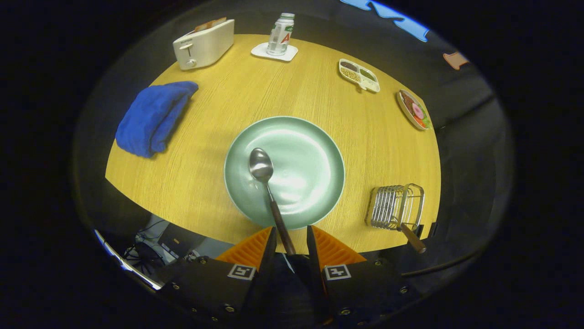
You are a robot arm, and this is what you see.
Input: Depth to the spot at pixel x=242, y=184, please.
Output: 22.2 centimeters
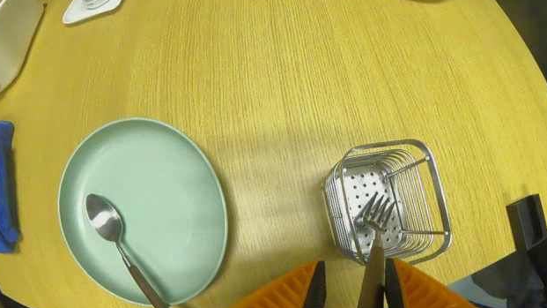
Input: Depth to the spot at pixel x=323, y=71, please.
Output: 33.4 centimeters
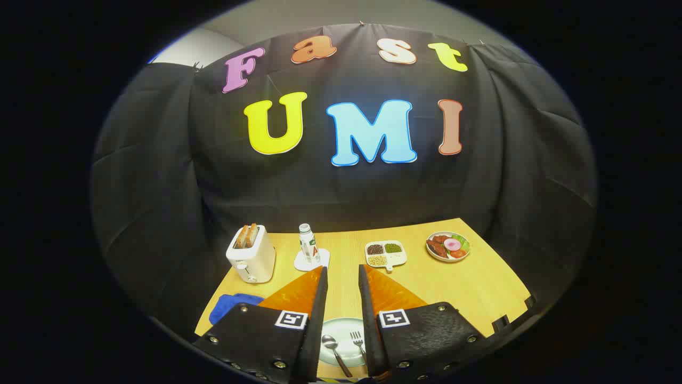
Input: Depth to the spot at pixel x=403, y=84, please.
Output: 53.9 centimeters
